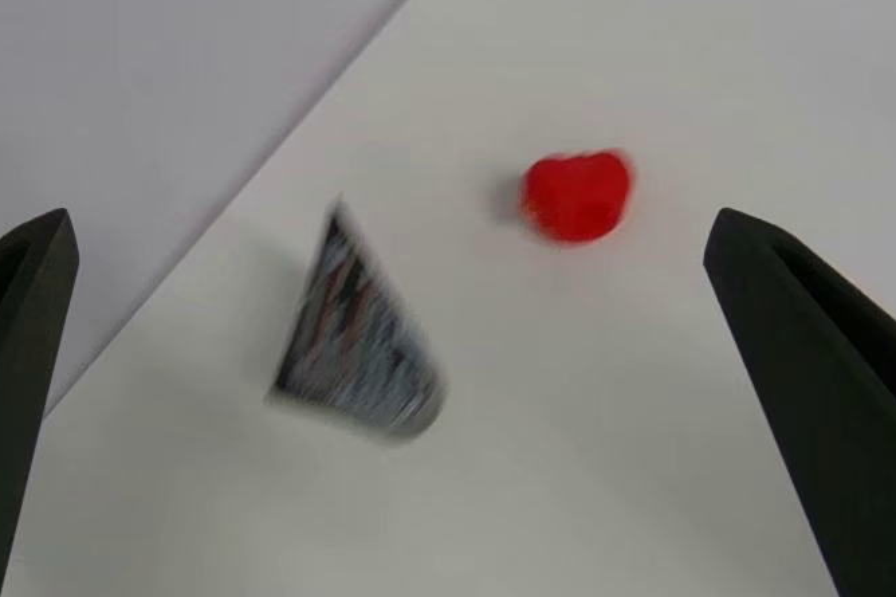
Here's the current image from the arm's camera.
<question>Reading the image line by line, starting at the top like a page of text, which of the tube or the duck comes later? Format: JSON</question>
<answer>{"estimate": "the tube"}</answer>
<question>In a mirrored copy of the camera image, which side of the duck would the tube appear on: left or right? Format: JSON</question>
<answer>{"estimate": "right"}</answer>
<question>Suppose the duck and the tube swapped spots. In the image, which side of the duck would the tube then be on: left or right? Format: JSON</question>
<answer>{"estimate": "right"}</answer>
